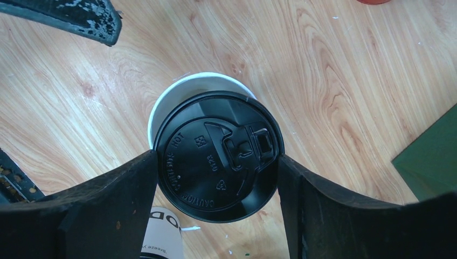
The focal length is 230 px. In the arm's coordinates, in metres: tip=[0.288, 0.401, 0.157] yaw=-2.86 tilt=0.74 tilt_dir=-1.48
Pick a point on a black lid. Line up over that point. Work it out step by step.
Black lid: pixel (219, 144)
Where the gripper would land: (216, 156)
Gap right in the image ≈ 0.001 m
Gap up in the image ≈ 0.010 m
Image right, in the arm's axes = (cos(yaw), sin(yaw)) = (cos(-2.86), sin(-2.86)) = (-0.961, -0.278)
Image up, in the arm's axes = (-sin(yaw), cos(yaw)) = (0.278, -0.961)
Move = gap right · image right + gap up · image up = 0.001 · (-0.961, -0.278) + 0.010 · (0.278, -0.961) = (0.002, -0.010) m
New position = tip + move = (0.288, 0.401) + (0.002, -0.010) = (0.290, 0.391) m
Distance to move = √(0.002² + (-0.010)²) = 0.010 m
Lined up before moving (within 0.02 m)? 0.010 < 0.02, so yes
